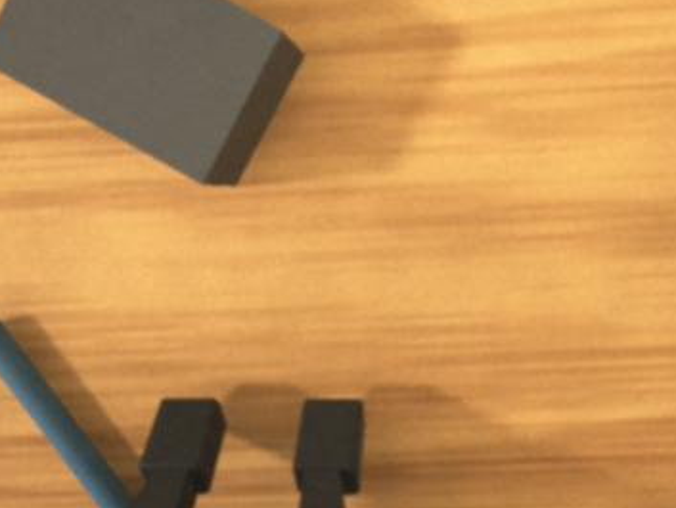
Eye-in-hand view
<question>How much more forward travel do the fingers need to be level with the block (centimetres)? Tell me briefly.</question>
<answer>Depth-wise, along the approach, the block lies in front of the fingers by 2.6 cm.</answer>
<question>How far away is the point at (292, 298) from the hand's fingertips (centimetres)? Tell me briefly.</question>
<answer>The Euclidean distance from the gripper fingertips to the point at (292, 298) is 2.2 cm.</answer>
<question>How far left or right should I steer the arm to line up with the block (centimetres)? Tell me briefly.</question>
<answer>The left/right gap between the gripper fingers and the block measures 1.6 cm left.</answer>
